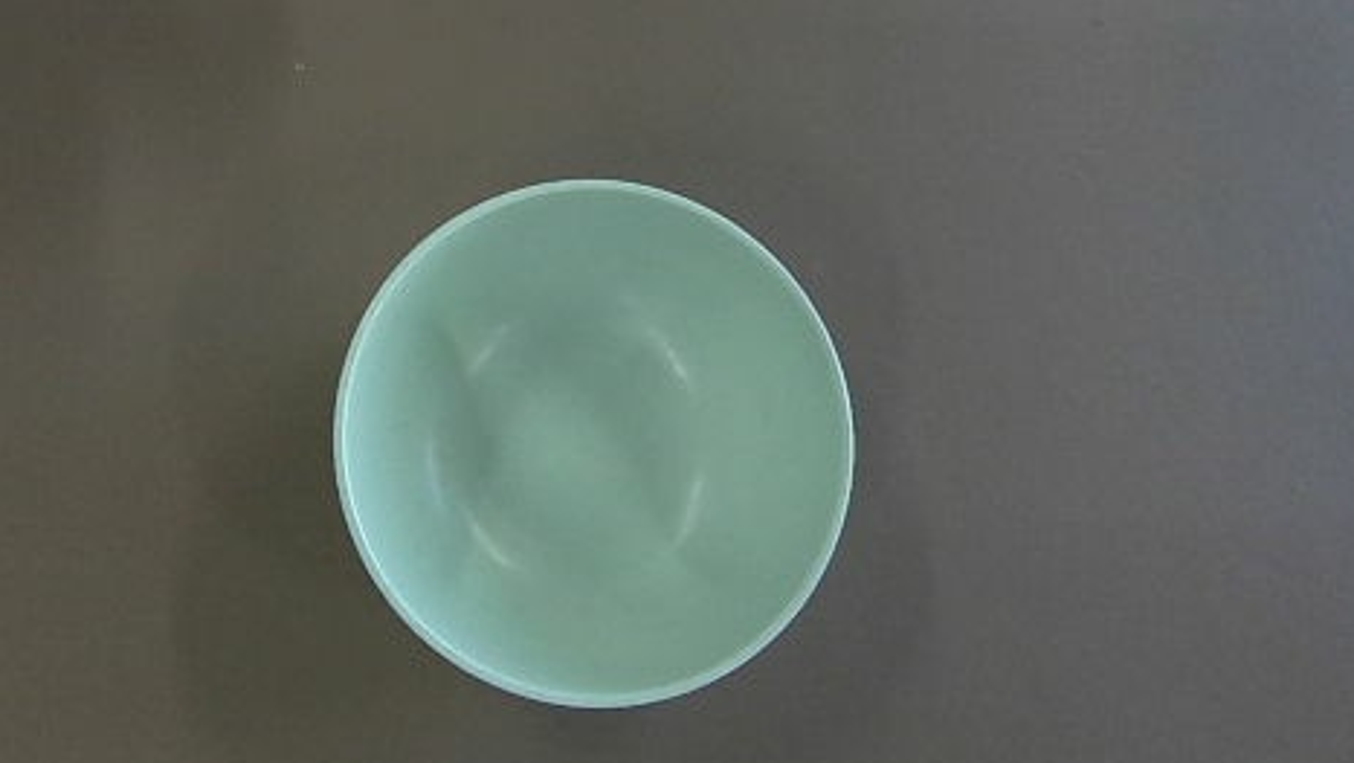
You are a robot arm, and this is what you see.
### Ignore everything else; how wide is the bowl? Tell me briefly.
In reality, the bowl is 135 mm wide.

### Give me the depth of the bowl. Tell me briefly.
In this image, the depth of the bowl is roughly 398 mm.

